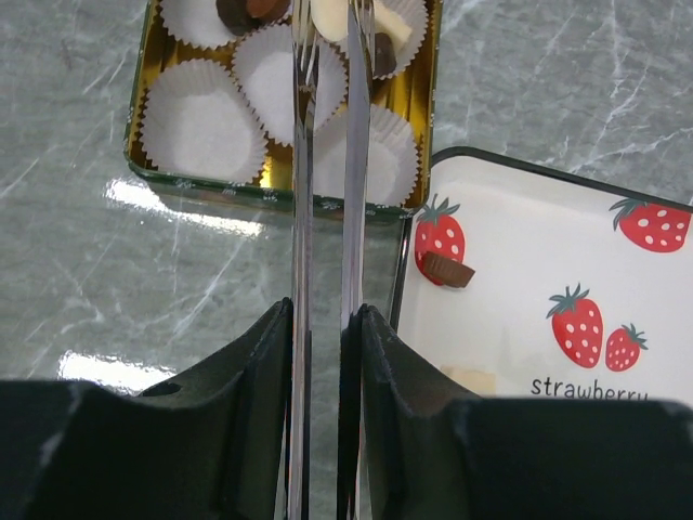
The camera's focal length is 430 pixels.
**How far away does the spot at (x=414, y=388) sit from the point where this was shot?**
7.7 cm.

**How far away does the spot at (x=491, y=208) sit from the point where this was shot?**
31.8 cm.

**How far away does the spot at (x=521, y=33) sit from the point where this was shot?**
34.0 cm.

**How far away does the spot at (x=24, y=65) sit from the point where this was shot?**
25.7 cm.

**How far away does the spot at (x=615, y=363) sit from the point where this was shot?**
33.4 cm.

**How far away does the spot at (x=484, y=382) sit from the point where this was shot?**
29.1 cm.

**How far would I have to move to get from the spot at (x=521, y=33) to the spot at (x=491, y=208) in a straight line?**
15.1 cm.

